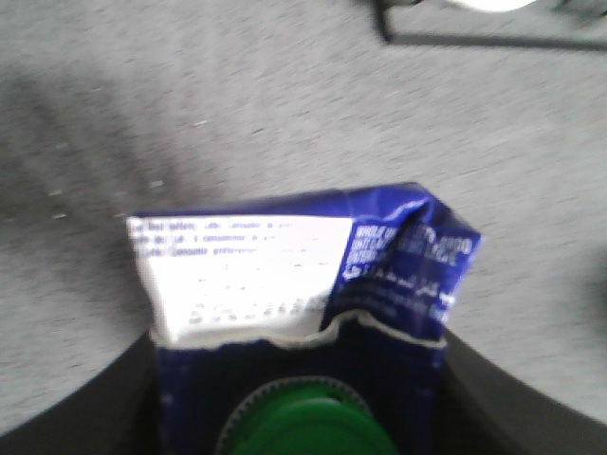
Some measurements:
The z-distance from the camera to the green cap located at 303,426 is 75 mm.
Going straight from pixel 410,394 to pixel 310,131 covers 257 mm.
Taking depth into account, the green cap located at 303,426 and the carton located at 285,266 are 25 mm apart.
